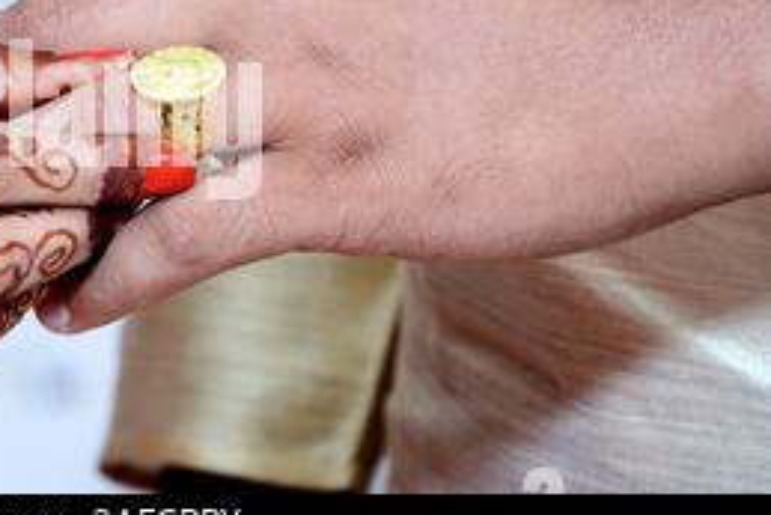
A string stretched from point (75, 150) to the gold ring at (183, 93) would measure 1 inch.
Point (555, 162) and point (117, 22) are 4 inches apart.
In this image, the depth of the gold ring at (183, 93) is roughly 23 inches.
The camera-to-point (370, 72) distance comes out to 23 inches.
